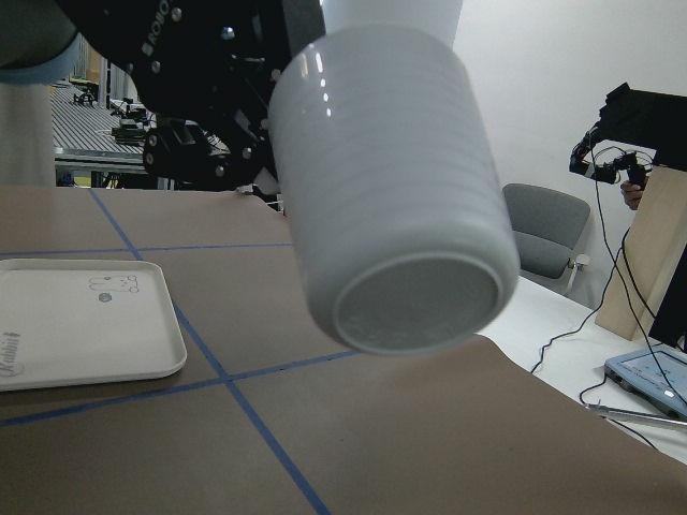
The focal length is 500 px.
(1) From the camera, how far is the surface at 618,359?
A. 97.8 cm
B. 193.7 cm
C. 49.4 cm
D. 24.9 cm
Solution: A
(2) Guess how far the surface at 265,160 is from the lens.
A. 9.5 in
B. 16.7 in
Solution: A
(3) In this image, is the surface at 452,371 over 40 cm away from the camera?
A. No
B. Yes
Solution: B
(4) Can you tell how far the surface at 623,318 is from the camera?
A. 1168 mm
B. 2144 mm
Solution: A
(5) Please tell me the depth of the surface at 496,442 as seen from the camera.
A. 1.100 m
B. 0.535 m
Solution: B
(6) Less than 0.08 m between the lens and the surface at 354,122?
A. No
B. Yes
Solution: A
